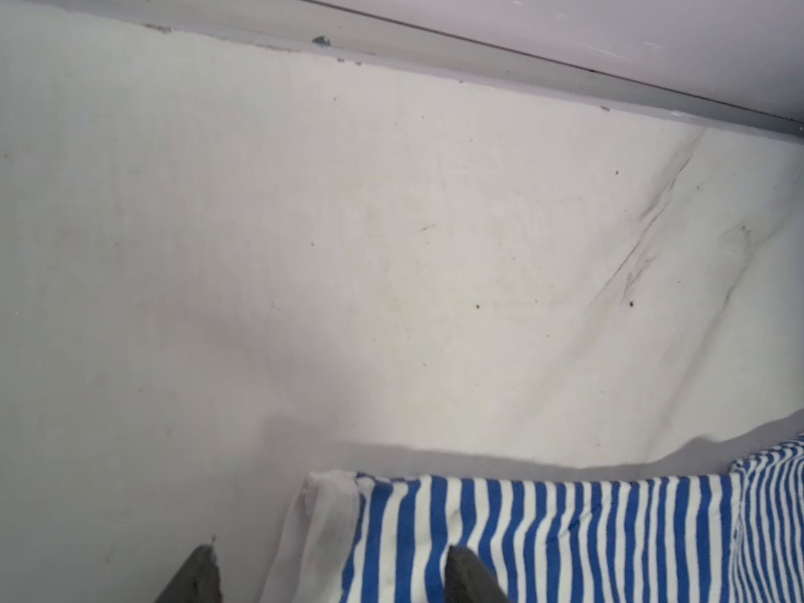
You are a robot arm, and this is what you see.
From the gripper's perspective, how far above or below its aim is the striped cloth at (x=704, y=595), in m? 0.079 down
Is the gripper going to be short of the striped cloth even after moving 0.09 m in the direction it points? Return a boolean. false
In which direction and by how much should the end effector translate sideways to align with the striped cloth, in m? 0.137 to the right
